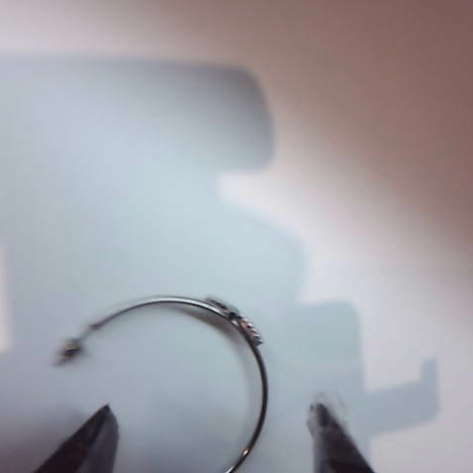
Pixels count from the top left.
Lateral shift needed to align the end effector with the earring at 247,329? Tell me briefly.
Answer:
Best guess: 0.5 centimetres to the right.
what's the forward distance to the earring at 247,329 from the fingertips along the gripper's pointing direction
Tell me briefly.
Answer:
Approximately 3.4 centimetres.
